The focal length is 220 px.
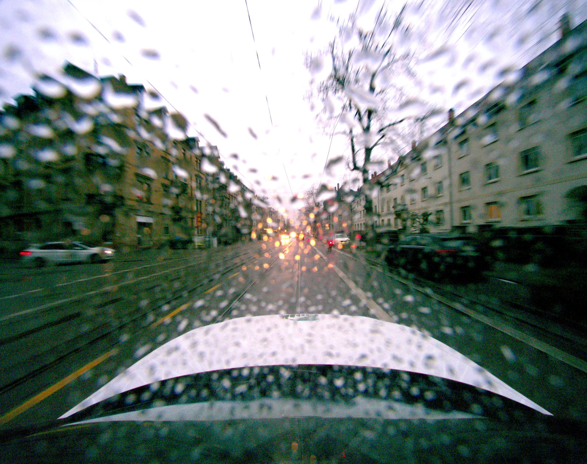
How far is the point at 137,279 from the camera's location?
8.79m

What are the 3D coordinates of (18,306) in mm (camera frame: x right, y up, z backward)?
(-6944, -1855, -5467)

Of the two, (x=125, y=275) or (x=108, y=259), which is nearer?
(x=125, y=275)

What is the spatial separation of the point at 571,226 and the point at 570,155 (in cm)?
382

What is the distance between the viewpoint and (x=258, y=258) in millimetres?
14803

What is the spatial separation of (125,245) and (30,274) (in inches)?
307

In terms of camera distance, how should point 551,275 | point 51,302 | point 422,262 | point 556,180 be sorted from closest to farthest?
1. point 551,275
2. point 51,302
3. point 422,262
4. point 556,180

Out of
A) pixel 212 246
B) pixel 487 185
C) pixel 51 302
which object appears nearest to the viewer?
pixel 51 302

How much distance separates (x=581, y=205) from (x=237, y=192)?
2348 inches

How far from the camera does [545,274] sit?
4251 mm

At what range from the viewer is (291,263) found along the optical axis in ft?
38.9

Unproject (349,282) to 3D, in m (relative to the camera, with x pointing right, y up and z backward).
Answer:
(1.62, -1.62, -6.91)

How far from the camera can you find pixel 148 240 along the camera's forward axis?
2525cm

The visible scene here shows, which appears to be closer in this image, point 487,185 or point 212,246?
point 487,185

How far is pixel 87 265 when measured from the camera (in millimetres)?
14958

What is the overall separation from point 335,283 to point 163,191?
94.4ft

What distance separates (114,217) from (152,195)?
17.3 ft

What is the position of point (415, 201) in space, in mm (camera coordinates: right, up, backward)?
(15359, 3699, -28670)

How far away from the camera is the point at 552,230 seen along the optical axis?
8.31 m

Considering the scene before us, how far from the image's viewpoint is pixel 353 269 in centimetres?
939

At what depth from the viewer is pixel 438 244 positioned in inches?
267

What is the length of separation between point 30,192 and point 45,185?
3261 mm

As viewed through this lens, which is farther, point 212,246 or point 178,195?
point 178,195
